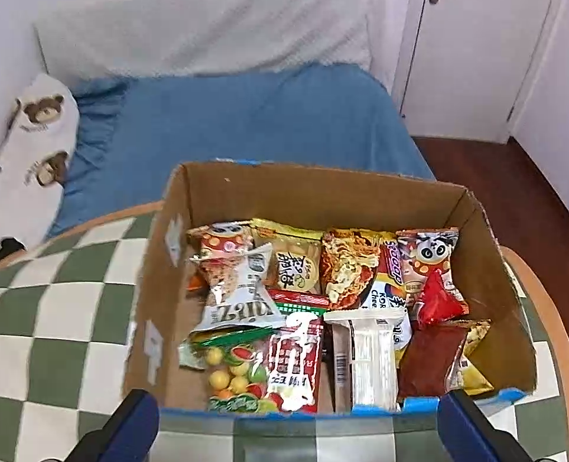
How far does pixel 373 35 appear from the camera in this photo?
139.9cm

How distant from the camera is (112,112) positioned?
1.284 meters

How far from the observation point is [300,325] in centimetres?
34.1

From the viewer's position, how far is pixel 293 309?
1.146 feet

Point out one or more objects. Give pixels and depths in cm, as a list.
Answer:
- fruit candy bag [234, 372]: 29.4 cm
- snacks [329, 318]: 33.8 cm

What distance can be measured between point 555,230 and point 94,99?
7.685 ft

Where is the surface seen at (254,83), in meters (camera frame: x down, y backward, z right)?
(-0.593, -1.360, -0.119)

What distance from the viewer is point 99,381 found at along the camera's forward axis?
30.6 cm

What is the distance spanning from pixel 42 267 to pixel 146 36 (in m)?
1.292

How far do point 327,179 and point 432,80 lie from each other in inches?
61.71

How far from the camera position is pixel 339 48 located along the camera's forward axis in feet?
4.687

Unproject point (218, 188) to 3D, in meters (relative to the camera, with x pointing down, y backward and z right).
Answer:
(-0.049, -0.401, -0.073)

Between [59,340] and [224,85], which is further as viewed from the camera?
[224,85]

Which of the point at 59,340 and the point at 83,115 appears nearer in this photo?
the point at 59,340

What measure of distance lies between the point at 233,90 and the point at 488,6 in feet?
4.070

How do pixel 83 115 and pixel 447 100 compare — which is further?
pixel 447 100

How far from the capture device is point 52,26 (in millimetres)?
1180

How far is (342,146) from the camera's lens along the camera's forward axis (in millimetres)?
1097
